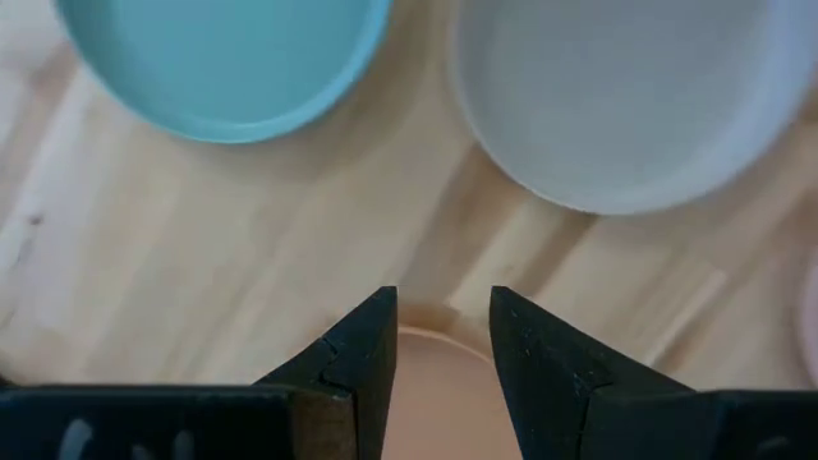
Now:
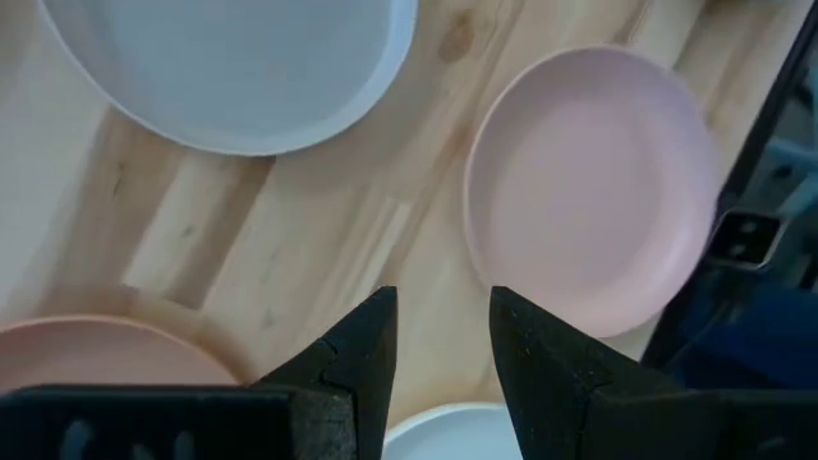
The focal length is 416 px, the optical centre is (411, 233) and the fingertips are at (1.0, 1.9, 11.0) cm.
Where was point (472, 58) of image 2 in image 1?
out of view
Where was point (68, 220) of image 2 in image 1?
[417, 246]
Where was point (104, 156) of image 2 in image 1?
[454, 195]
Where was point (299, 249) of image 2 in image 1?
[602, 301]
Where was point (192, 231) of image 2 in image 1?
[513, 270]
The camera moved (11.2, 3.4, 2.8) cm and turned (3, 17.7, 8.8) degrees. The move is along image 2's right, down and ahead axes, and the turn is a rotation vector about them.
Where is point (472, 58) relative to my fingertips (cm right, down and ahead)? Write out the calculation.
Match in image 1: out of view, so can't triangulate
Depth ≈ 27.0 cm
Right of the camera = (x - centre x) * depth / focal length = (472 - 411) * 27.0 / 416 = 4.0 cm
Down from the camera = (y - centre y) * depth / focal length = (58 - 233) * 27.0 / 416 = -11.4 cm
From the fingertips = (right, down, depth) - fingertips = (4.0, -11.4, 27.0) - (1.0, 1.9, 11.0) = (3.0, -13.3, 16.0) cm
Between the fingers? no
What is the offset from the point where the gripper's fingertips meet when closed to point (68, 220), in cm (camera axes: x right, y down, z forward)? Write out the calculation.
Match in image 1: (417, 246)
Lens distortion: small
With the camera's turn undone = (417, 246) rotated by (-3, -17.7, -8.8) degrees = (289, 278)
Parallax in x = 289 - 68 = 221 px
Pixels from centre = 289 - 411 = -122 px
Depth = (focal length * move right - pixels from centre * move ahead) / parallax = (416 * 11.2 - (-122) * 2.8) / 221 = (4659.2 - (-341.6)) / 221 = 5000.8 / 221 = 22.6 cm
Right of the camera ≈ -19.0 cm
Down from the camera ≈ -0.7 cm
From the fingertips = (right, down, depth) - fingertips = (-19.0, -0.7, 22.6) - (1.0, 1.9, 11.0) = (-20.0, -2.6, 11.6) cm
Between the fingers? no
